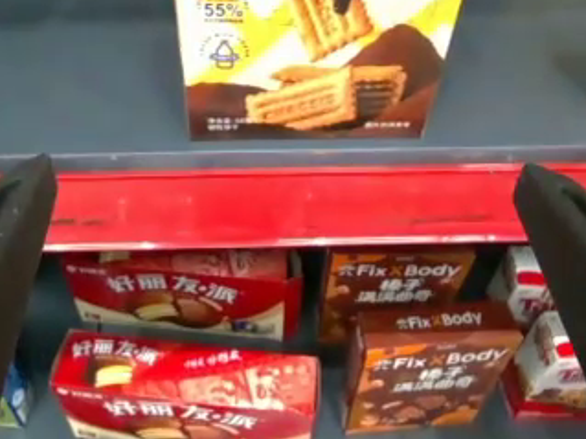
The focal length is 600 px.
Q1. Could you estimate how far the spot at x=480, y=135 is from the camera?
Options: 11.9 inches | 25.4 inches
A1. 11.9 inches

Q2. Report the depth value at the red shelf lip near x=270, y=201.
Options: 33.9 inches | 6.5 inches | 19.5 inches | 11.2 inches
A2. 11.2 inches

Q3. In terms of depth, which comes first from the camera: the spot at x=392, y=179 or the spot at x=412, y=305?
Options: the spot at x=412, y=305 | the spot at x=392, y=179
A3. the spot at x=392, y=179

